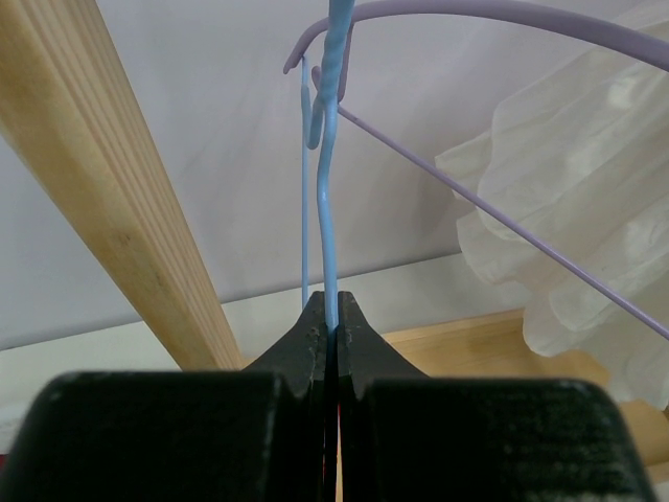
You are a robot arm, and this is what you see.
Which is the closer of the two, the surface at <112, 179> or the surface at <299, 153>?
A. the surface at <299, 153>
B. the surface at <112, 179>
B.
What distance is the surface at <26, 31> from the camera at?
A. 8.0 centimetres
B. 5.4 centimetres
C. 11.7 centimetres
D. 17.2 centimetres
A.
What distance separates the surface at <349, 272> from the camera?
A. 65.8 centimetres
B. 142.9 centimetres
A.
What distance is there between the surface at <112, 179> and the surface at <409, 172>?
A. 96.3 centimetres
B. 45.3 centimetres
B.
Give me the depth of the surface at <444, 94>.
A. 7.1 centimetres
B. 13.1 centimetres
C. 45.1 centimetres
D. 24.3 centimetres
C.
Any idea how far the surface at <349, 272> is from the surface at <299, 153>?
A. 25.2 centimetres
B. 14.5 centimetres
A.
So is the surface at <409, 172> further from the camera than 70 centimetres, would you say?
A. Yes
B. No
B.
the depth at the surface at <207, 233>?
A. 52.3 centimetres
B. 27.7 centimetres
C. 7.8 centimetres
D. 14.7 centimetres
A.
